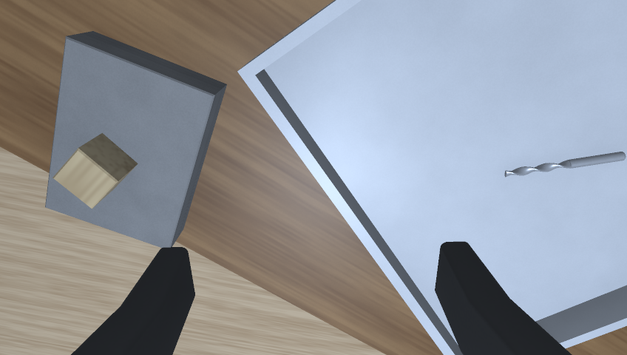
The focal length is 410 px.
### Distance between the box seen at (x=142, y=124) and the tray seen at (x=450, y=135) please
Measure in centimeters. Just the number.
17.0

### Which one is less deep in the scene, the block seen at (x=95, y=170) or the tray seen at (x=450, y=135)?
block

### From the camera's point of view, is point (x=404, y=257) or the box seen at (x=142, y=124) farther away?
point (x=404, y=257)

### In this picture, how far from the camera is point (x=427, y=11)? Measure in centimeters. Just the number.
20.9

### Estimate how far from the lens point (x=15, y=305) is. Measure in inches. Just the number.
12.5

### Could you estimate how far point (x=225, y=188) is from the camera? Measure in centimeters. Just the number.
26.2

